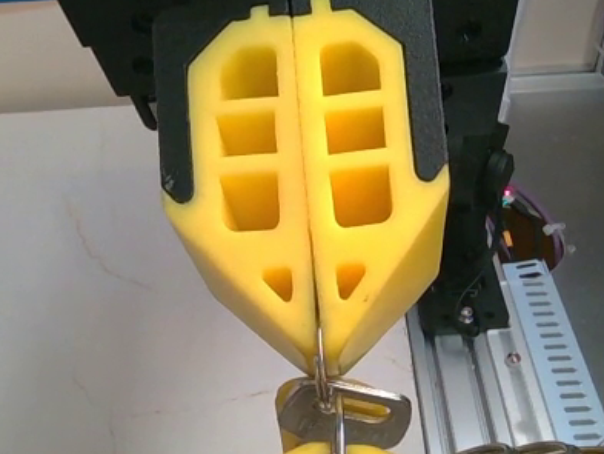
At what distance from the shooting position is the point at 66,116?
0.773 metres

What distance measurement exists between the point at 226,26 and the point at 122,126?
66.8 centimetres

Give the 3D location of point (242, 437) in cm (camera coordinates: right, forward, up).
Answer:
(-4.2, 42.7, -15.0)

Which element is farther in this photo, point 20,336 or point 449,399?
point 20,336

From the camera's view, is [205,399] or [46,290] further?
[46,290]

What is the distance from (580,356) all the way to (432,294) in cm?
12.2

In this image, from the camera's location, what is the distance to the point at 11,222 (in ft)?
2.067

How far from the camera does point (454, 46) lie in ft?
0.487

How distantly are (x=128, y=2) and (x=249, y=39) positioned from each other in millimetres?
36

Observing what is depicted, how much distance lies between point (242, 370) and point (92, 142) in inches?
15.14

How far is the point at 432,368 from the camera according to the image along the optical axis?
460 mm

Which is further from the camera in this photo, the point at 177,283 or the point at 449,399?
the point at 177,283

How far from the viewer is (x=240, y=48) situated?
4.37 inches

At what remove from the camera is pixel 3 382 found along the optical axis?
0.483 m

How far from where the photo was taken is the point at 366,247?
0.101 meters

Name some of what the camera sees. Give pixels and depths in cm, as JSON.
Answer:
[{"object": "flat key", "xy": [355, 416], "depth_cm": 10.9}]

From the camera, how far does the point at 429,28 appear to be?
108 mm

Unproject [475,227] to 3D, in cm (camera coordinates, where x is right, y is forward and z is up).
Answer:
(13.8, 47.5, 0.0)
